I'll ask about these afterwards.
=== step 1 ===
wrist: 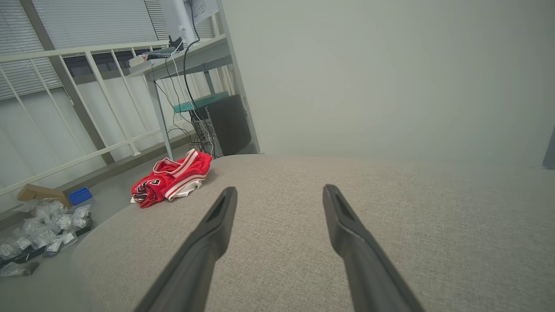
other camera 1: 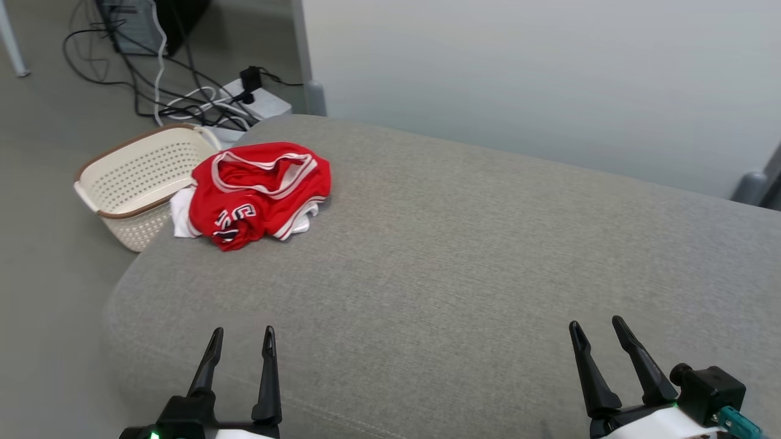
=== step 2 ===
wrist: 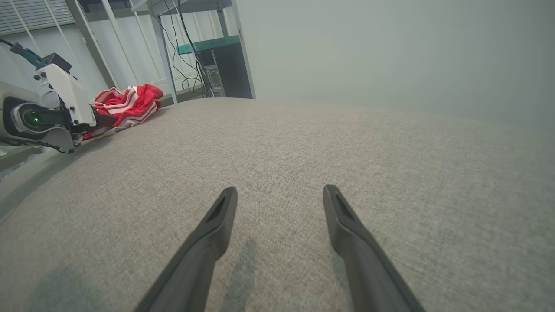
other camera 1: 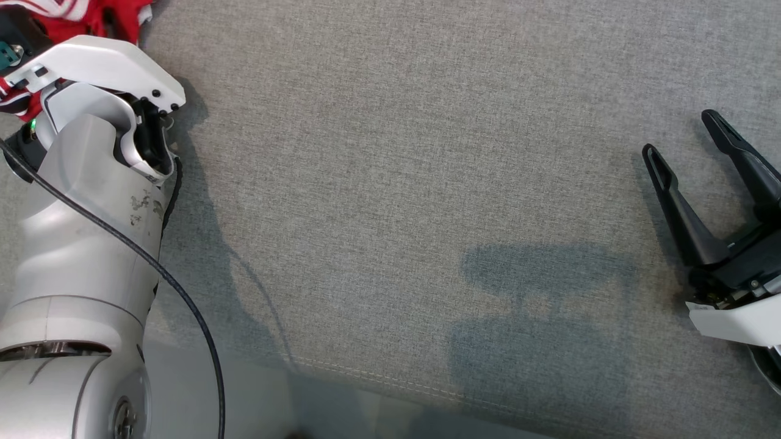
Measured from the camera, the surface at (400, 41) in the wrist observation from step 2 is 46.5 cm away.
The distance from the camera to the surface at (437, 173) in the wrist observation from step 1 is 35.5 cm.
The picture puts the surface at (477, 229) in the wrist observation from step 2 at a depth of 10.0 cm.
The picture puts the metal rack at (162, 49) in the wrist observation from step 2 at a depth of 141.8 cm.
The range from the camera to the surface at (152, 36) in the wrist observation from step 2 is 209.8 cm.
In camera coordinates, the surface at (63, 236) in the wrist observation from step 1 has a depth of 121.6 cm.
